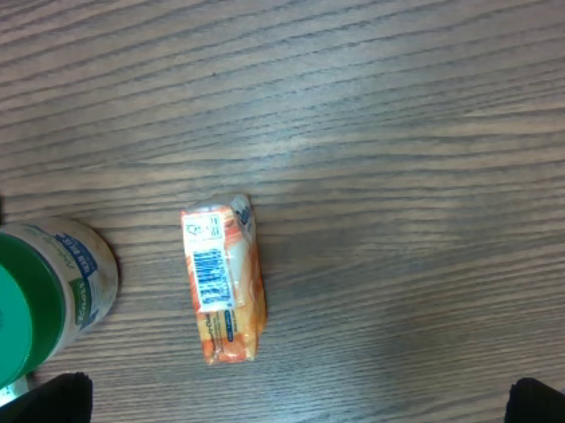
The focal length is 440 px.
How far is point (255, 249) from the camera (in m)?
0.226
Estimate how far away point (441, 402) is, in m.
0.257
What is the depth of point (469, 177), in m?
0.238
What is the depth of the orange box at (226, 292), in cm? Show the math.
Physical size ≈ 7.5 cm
Edges: (214, 199), (236, 362)
Size in the image = √((236 − 214)² + (362 − 199)²) = 164 px
Distance from the camera = focal length × physical size / size in the image = 440 × 7.5 / 164 = 20.1 cm
